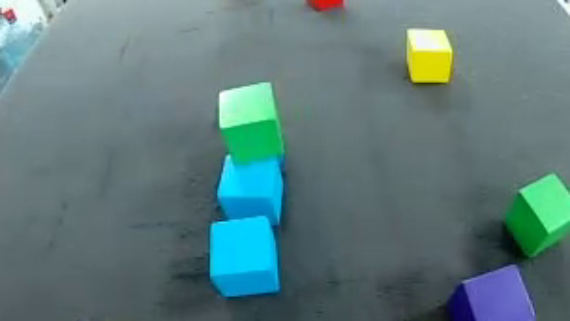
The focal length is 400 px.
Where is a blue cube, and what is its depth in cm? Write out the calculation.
Position in the image: (242, 244)
Endpoints: (211, 260), (276, 253)
Size in pixels = √((276 - 211)² + (260 - 253)²) = 65 px
True size ≈ 3.2 cm
Depth = focal length × true size / size in pixels = 400 × 3.2 / 65 = 19.7 cm
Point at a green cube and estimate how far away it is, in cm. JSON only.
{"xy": [542, 213], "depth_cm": 16.3}
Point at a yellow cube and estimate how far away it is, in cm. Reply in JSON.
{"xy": [430, 53], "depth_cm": 25.2}
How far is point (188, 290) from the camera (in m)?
0.215
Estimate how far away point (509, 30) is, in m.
0.298
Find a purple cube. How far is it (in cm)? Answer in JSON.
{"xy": [488, 306], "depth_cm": 14.6}
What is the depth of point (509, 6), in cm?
32.2
